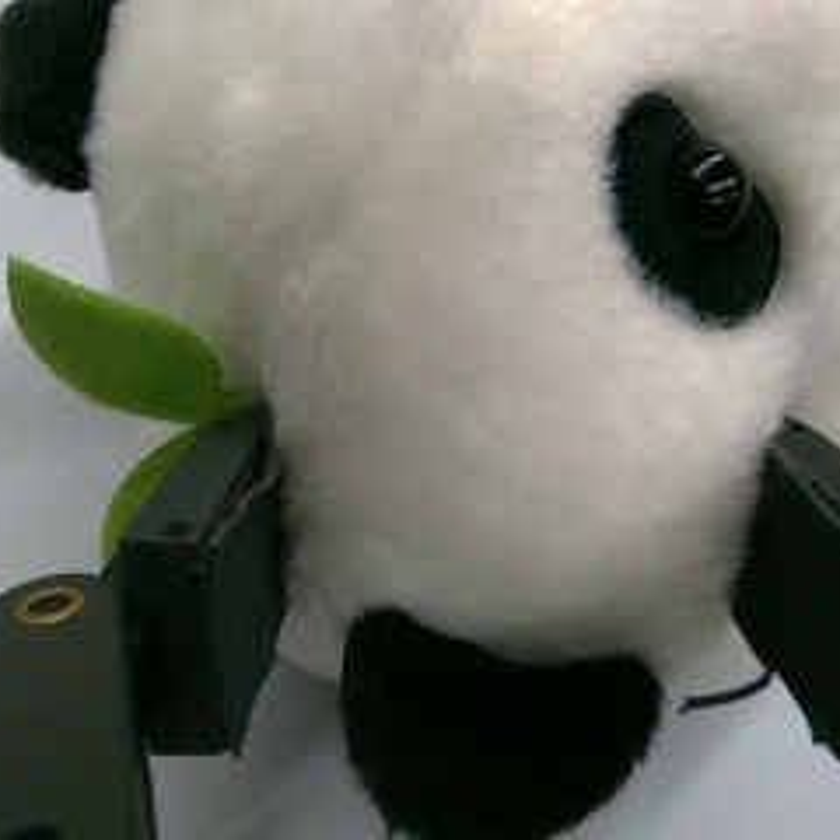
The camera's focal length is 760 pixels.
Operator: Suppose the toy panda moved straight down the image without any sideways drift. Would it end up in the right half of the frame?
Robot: yes
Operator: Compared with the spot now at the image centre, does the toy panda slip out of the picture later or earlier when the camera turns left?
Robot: earlier
